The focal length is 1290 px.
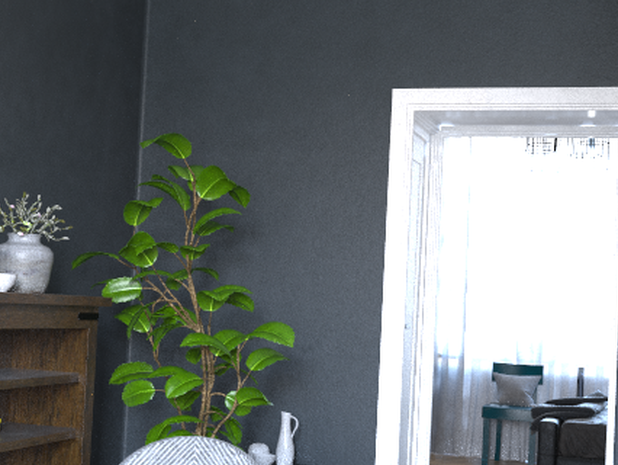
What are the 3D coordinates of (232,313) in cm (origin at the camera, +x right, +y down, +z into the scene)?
(-40, 42, 665)

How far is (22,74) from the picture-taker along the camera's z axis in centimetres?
554

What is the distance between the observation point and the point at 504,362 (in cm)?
1080

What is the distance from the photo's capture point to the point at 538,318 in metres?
10.7

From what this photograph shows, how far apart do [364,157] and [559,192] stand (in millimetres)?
4563

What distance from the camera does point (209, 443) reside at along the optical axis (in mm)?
3428

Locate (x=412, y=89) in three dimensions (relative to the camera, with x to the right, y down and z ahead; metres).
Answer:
(0.51, -0.71, 6.45)

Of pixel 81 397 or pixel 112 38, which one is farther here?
pixel 112 38

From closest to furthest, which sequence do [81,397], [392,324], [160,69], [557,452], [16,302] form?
[16,302] < [81,397] < [392,324] < [160,69] < [557,452]

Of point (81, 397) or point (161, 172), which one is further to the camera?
point (161, 172)

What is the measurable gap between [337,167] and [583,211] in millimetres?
4677

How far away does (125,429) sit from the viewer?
6.76 m

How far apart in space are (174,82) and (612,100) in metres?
2.22

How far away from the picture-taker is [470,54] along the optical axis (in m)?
6.43

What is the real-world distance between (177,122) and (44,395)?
1.96 m

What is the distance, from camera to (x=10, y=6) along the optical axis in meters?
5.42

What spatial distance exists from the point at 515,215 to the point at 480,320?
0.91 meters

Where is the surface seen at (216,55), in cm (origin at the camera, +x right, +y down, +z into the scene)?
(-49, -93, 677)

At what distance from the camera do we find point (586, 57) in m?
6.29

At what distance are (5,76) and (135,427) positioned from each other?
2208 mm

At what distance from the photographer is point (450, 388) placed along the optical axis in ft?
35.9

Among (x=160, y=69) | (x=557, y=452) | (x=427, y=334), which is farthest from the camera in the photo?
(x=557, y=452)

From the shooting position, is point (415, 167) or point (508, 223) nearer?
point (415, 167)
